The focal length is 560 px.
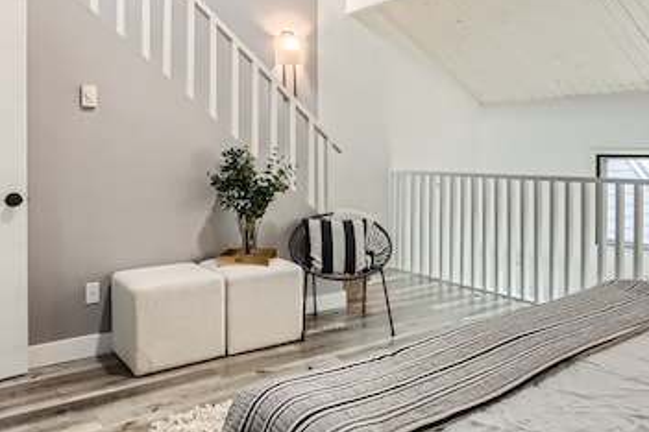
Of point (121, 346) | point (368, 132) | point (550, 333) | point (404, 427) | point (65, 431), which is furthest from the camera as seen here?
point (368, 132)

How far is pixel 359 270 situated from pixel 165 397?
1.29 metres

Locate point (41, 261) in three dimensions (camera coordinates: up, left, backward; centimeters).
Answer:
(-20, 135, -305)

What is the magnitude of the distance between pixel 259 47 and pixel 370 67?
41.5 inches

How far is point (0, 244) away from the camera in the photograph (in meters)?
2.84

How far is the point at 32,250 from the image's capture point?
9.89 feet

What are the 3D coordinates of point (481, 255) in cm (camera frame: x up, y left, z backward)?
(-30, -120, -420)

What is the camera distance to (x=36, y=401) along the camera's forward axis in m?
2.68

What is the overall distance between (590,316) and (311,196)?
2445mm

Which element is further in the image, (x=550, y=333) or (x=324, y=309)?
(x=324, y=309)

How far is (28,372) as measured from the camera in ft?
9.86

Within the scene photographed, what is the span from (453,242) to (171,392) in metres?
2.47

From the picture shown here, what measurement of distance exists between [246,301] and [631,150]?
3432mm

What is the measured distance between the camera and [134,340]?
287 cm

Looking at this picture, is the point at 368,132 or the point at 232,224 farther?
the point at 368,132

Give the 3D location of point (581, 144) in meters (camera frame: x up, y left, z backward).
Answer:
(0.64, -2.34, -4.79)

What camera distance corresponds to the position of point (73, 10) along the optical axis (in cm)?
298

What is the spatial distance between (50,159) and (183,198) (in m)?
0.68

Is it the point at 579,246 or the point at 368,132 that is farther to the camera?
the point at 368,132

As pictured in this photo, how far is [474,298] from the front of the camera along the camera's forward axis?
4.09 metres

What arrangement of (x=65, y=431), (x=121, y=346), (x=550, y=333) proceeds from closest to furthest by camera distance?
(x=550, y=333), (x=65, y=431), (x=121, y=346)

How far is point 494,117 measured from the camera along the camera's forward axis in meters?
5.57

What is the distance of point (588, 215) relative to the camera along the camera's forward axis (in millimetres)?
3328
